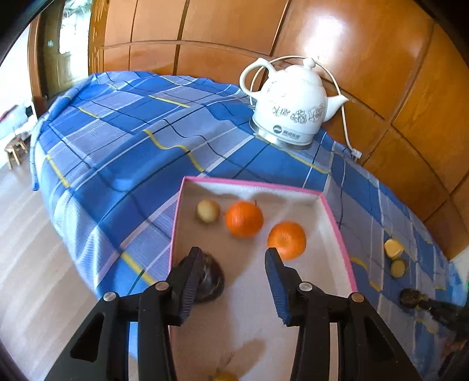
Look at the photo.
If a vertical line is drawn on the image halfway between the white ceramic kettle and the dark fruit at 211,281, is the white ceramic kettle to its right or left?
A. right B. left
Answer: A
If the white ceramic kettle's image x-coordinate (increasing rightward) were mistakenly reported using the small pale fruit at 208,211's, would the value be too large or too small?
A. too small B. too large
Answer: A
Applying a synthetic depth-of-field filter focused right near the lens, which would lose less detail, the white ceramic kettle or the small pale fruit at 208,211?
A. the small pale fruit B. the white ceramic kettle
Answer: A
